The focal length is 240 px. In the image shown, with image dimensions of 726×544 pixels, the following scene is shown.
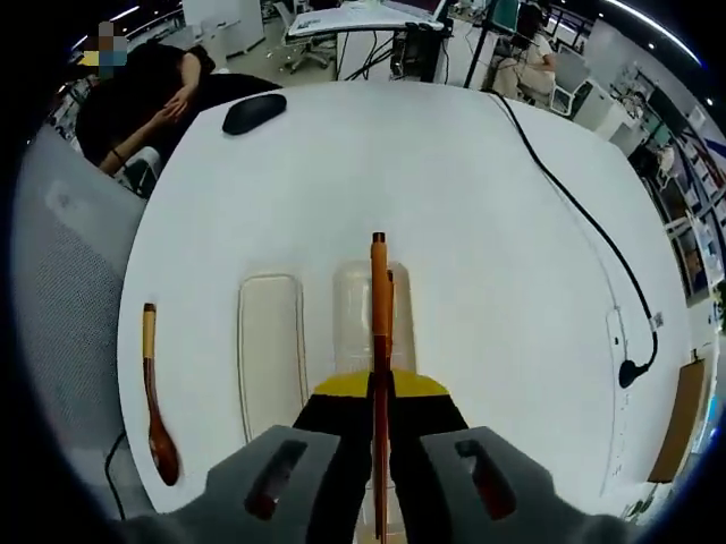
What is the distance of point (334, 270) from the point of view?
18.6cm

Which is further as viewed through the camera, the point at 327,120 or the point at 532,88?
the point at 532,88

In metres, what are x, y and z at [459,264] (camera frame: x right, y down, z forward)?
(0.072, 0.000, 0.195)

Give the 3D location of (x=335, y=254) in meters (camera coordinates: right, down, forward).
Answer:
(-0.032, -0.008, 0.192)

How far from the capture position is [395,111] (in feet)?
0.930

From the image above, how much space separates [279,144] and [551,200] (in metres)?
0.348

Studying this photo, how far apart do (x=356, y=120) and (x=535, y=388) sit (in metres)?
0.355

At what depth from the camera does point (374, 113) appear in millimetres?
278

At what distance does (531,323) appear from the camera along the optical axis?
177 millimetres

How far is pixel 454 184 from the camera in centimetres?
23.2

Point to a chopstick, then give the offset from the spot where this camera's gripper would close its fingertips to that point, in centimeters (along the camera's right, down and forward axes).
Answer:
[378,297], offset (-1.0, -3.7, 0.5)

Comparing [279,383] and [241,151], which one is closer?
[279,383]

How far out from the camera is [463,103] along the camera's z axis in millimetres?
314

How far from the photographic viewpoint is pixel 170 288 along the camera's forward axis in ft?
0.551

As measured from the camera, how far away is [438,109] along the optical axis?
0.972 ft

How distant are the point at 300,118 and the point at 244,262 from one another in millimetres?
214

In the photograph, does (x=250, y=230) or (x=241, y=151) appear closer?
(x=250, y=230)

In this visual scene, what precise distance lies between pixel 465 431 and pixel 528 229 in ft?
0.739
